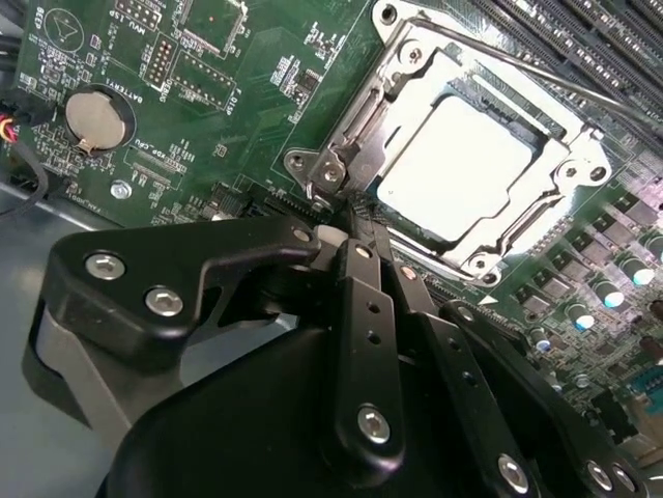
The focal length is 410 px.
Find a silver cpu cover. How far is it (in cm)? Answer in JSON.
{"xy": [482, 189], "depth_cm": 14.5}
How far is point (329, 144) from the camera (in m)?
0.14
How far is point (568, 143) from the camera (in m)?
0.14
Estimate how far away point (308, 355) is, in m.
0.08
